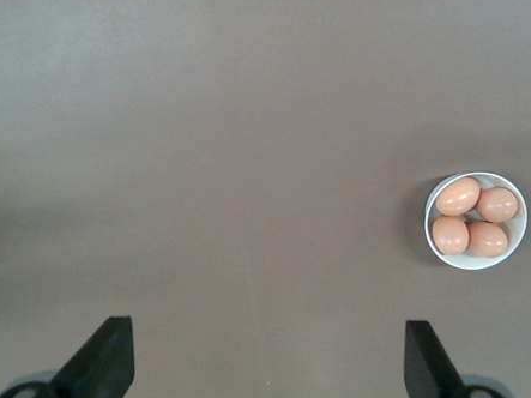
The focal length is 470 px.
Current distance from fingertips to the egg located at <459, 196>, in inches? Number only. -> 16.2
